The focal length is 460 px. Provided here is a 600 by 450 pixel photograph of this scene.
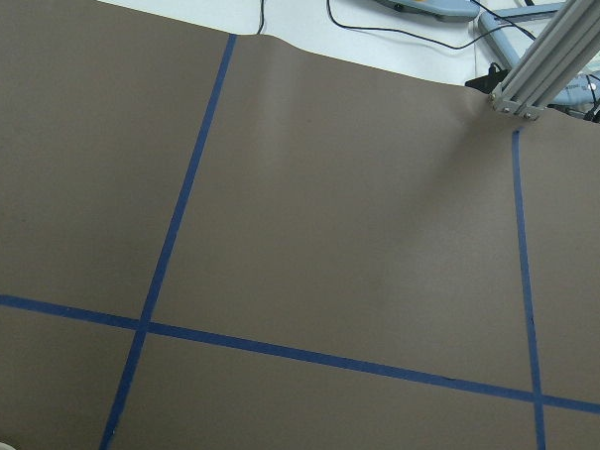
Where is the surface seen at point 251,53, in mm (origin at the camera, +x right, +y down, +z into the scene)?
(-63, -224, 600)

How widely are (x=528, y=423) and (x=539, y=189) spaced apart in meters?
0.288

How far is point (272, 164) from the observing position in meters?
0.537

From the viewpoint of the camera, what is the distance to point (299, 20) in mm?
798

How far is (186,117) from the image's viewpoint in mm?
546

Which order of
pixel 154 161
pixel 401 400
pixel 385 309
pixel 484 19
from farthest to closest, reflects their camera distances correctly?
1. pixel 484 19
2. pixel 154 161
3. pixel 385 309
4. pixel 401 400

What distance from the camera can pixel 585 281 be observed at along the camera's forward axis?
53.8cm

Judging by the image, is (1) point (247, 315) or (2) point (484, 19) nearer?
(1) point (247, 315)

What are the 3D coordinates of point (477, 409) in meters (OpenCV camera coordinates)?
(0.175, 0.182, 0.451)

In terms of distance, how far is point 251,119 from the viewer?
0.559 meters

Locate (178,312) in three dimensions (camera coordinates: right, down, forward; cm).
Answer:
(-11.7, 8.4, 44.5)

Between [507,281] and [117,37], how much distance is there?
1.824 ft

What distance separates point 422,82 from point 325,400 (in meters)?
0.438

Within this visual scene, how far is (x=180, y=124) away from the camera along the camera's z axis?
0.540 m

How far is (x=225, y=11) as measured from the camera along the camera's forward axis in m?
0.779

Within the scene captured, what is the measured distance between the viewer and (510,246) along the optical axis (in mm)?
542

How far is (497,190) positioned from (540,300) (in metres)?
0.143

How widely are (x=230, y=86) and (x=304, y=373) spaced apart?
1.161 feet

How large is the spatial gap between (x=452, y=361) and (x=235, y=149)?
33.1 centimetres

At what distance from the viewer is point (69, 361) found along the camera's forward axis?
1.350 ft

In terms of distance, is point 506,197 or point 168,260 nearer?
point 168,260

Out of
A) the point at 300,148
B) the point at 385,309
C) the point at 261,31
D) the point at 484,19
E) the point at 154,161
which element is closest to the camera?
the point at 385,309
